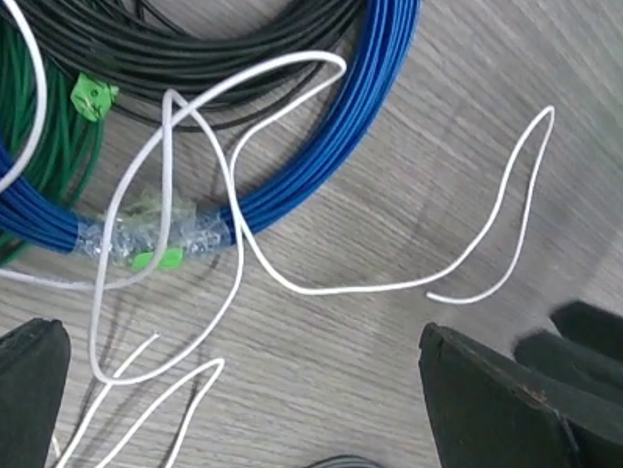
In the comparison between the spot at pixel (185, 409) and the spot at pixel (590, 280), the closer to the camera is the spot at pixel (185, 409).
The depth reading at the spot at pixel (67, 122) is 6.2 inches.
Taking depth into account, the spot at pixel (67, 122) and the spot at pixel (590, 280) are 10.9 inches apart.
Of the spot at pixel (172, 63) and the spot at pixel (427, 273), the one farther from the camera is the spot at pixel (427, 273).
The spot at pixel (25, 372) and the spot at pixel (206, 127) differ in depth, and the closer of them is the spot at pixel (25, 372).
